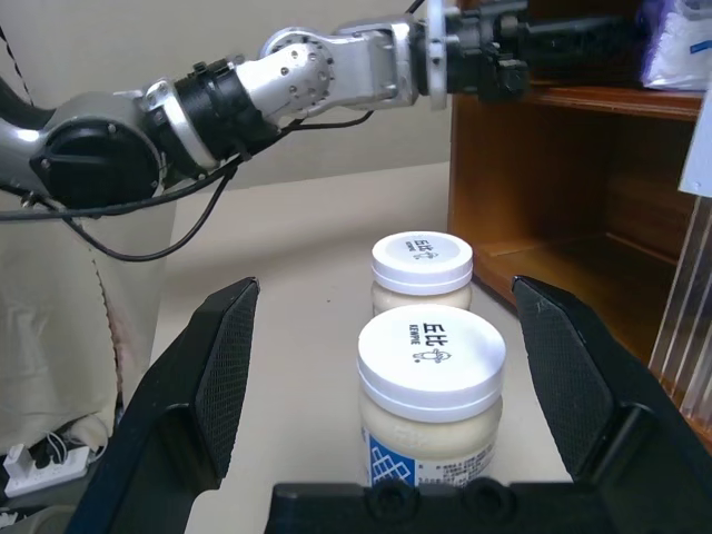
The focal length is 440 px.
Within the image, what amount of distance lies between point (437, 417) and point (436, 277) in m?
0.092

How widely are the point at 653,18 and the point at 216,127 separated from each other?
0.258 meters

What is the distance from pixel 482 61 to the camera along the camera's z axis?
0.268 metres

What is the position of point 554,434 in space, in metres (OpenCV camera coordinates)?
(0.040, 0.033, 0.084)

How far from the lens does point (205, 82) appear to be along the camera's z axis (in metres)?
0.284

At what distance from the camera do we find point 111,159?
26.8 cm

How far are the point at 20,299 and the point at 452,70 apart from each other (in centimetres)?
111.3

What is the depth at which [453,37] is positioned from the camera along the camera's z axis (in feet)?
0.878

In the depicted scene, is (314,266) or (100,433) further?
(100,433)

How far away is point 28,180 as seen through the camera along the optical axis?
0.271 metres

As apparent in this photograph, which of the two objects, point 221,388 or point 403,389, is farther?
point 403,389

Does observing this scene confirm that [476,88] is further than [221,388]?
Yes

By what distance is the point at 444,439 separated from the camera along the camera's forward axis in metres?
0.154

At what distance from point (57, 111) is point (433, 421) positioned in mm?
284

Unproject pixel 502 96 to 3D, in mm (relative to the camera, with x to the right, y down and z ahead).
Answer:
(99, -109, 281)

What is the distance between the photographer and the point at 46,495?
1.065 metres

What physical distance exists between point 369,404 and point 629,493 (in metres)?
0.104

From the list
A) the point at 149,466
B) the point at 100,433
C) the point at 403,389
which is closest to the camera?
the point at 149,466

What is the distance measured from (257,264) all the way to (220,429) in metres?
0.375

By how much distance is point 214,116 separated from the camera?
28.8cm

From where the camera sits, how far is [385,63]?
0.958 ft

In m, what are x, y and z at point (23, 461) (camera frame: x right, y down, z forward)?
(-0.811, 0.488, 1.084)

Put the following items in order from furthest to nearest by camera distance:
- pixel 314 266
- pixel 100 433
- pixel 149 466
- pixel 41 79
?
pixel 100 433 → pixel 41 79 → pixel 314 266 → pixel 149 466
